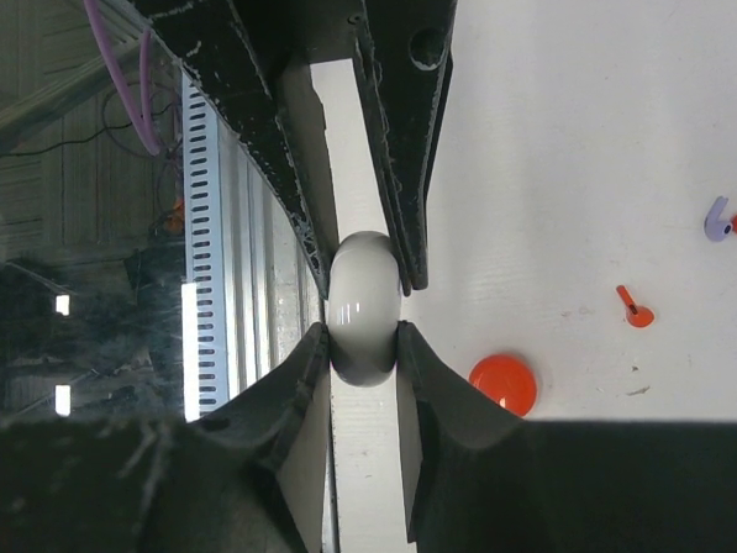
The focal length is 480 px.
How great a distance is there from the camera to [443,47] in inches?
3.89

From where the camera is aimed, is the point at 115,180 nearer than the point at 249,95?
No

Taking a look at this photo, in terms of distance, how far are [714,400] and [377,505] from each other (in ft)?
0.847

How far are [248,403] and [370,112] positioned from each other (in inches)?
2.80

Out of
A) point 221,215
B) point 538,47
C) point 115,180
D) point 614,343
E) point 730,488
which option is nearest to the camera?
point 730,488

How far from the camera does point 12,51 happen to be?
20.53 inches

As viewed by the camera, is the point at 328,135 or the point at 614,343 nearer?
the point at 614,343

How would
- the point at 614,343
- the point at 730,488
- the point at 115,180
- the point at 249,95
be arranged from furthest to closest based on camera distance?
the point at 115,180 > the point at 614,343 > the point at 249,95 > the point at 730,488

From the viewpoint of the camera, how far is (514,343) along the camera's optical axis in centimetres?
36.6

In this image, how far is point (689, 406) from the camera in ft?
1.099

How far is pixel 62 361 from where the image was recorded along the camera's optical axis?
466mm

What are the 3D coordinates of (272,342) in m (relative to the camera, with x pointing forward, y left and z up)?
(0.414, 0.083, -0.057)

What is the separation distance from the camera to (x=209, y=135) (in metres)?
0.443

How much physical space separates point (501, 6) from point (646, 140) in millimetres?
156

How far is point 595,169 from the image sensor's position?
1.181 ft

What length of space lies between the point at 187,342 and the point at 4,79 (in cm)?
37.1

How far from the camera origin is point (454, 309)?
37.8 centimetres

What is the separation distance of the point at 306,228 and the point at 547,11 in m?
0.349

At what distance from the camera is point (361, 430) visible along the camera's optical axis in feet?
1.279

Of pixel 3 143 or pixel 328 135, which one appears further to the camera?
pixel 3 143

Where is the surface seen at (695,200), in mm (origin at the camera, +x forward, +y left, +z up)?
(342, -236, 55)

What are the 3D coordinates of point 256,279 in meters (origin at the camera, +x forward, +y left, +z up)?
(0.422, 0.098, -0.003)

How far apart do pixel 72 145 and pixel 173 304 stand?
20.5 cm
